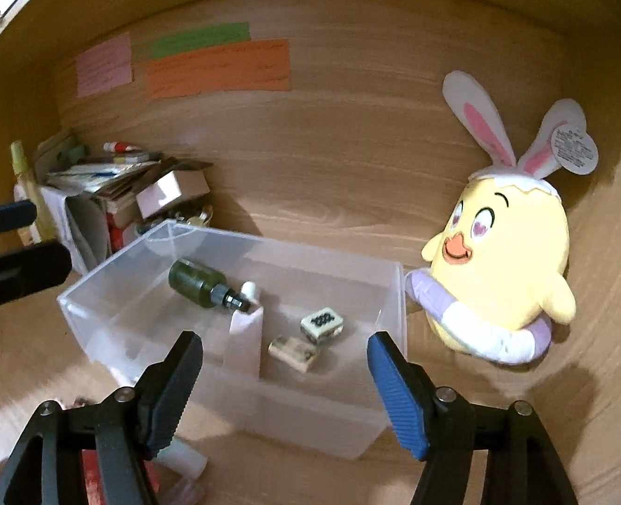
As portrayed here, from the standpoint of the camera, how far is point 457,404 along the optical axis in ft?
0.222

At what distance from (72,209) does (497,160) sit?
480 millimetres

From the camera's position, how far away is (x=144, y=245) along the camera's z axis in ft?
0.860

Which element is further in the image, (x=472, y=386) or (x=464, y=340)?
(x=472, y=386)

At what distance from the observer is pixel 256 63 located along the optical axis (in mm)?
279

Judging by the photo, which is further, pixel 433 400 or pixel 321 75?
pixel 321 75

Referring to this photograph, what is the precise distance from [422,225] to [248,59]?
0.951 ft

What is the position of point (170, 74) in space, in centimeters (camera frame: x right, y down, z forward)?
(-17.9, -24.2, 29.8)

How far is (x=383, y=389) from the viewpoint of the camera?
0.315 feet

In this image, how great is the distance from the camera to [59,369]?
0.645 feet

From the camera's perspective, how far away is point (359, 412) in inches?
5.11

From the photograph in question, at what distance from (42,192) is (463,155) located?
21.09 inches

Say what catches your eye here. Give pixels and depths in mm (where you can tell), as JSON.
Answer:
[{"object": "clear plastic bin", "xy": [222, 403]}, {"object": "dark green bottle", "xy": [194, 281], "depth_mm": 270}, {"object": "wooden bench", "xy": [334, 178], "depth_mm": 339}, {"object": "pale tube", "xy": [247, 337], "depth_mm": 247}]

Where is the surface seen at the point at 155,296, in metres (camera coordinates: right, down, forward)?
(-0.172, 0.048, 0.284)

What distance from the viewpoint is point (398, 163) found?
12.20 inches

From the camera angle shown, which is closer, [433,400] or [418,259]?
[433,400]

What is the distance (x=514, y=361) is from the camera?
6.72 inches

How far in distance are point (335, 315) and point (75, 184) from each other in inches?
13.85
